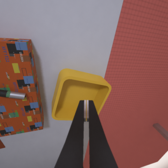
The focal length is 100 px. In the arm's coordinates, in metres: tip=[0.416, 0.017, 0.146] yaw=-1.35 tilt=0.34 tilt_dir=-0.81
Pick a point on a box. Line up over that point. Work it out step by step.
Box: at (21, 81)
Where the gripper would land: (68, 63)
Offset right in the picture ~ -0.109 m
Offset up in the picture ~ -0.015 m
Picture right, in the arm's axes = (cos(yaw), sin(yaw)) = (cos(-1.35), sin(-1.35)) = (0.219, -0.976)
Picture up, in the arm's axes = (-sin(yaw), cos(yaw)) = (0.976, 0.219)
Move = offset right * picture right + offset up * picture up = -0.109 * (0.219, -0.976) + (-0.015) * (0.976, 0.219) = (-0.039, 0.103) m
Target = tip + move = (0.416, 0.017) + (-0.039, 0.103) = (0.377, 0.120) m
Distance to move = sqrt((-0.039)**2 + 0.103**2) = 0.110 m
Lined up to begin with (within 0.02 m)? 0.110 >= 0.02, so no
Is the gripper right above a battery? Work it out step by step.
Battery: at (12, 94)
Where the gripper would land: (68, 63)
Offset right in the picture ~ -0.130 m
Offset up in the picture ~ -0.035 m
Picture right, in the arm's axes = (cos(yaw), sin(yaw)) = (cos(-1.35), sin(-1.35)) = (0.219, -0.976)
Picture up, in the arm's axes = (-sin(yaw), cos(yaw)) = (0.976, 0.219)
Move = offset right * picture right + offset up * picture up = -0.130 * (0.219, -0.976) + (-0.035) * (0.976, 0.219) = (-0.063, 0.119) m
Target = tip + move = (0.416, 0.017) + (-0.063, 0.119) = (0.353, 0.136) m
Distance to move = sqrt((-0.063)**2 + 0.119**2) = 0.135 m
Lined up (within 0.02 m)? 0.135 >= 0.02, so no
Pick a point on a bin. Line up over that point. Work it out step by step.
Bin: at (77, 93)
Where the gripper would land: (68, 63)
Offset right in the picture ~ 0.021 m
Offset up in the picture ~ -0.102 m
Picture right, in the arm's axes = (cos(yaw), sin(yaw)) = (cos(-1.35), sin(-1.35)) = (0.219, -0.976)
Picture up, in the arm's axes = (-sin(yaw), cos(yaw)) = (0.976, 0.219)
Move = offset right * picture right + offset up * picture up = 0.021 * (0.219, -0.976) + (-0.102) * (0.976, 0.219) = (-0.095, -0.043) m
Target = tip + move = (0.416, 0.017) + (-0.095, -0.043) = (0.321, -0.026) m
Distance to move = sqrt((-0.095)**2 + (-0.043)**2) = 0.104 m
Lined up to begin with (within 0.02 m)? 0.104 >= 0.02, so no
